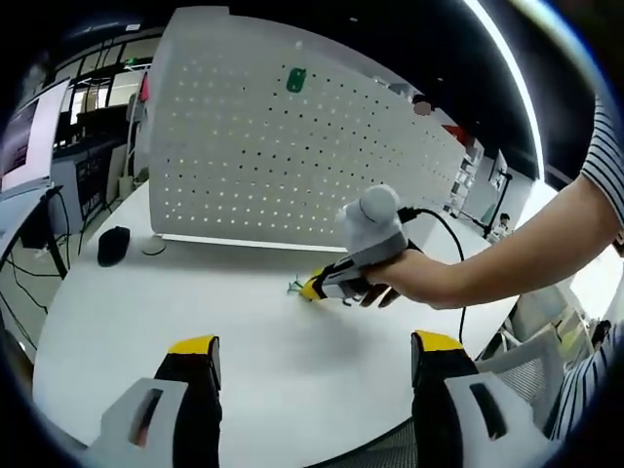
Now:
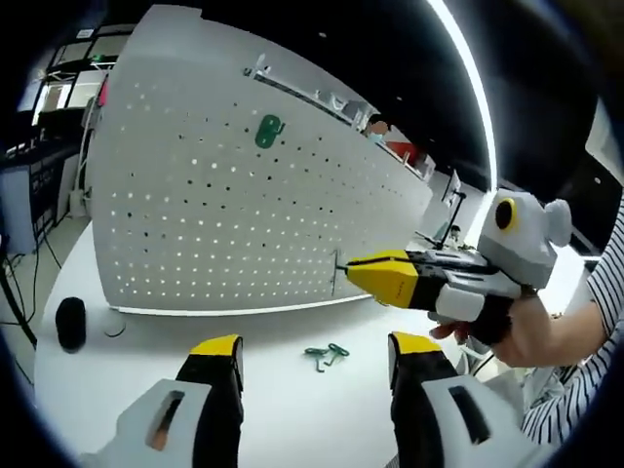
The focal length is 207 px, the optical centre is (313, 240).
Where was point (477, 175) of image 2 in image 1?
[525, 161]
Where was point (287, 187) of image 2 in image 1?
[317, 125]
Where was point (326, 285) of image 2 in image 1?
hidden
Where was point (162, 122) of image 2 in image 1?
[211, 78]
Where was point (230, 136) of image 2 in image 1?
[266, 85]
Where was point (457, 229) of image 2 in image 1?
[507, 217]
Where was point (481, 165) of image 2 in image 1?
[528, 150]
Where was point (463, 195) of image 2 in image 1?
[509, 176]
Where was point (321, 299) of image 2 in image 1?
hidden
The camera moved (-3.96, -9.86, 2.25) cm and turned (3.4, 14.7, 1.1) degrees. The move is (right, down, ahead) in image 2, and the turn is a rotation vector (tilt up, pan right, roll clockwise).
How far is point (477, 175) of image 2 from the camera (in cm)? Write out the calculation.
Same point in image 1: (525, 161)
Lens distortion: too large to triangulate
Depth: about 366.1 cm
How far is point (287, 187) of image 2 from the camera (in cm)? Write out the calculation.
Same point in image 1: (317, 125)
Lens distortion: too large to triangulate
Depth: about 28.8 cm
